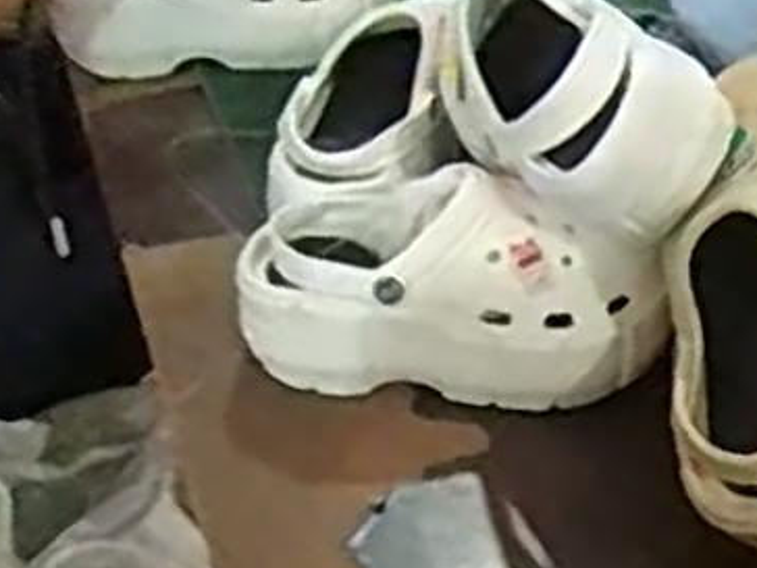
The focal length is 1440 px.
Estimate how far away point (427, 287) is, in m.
0.764
